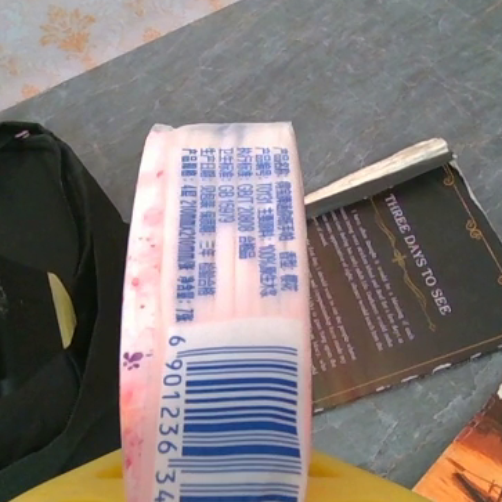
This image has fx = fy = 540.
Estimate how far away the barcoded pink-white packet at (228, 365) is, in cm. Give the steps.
Actual size ≈ 2.4 cm
Edges: (122, 365), (309, 365)
Size in the image = 309 − 122 = 187 px
Depth = focal length × actual size / size in the image = 540 × 2.4 / 187 = 6.9 cm
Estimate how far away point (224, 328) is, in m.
0.070
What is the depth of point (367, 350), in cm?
32.6
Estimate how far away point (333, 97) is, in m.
0.432
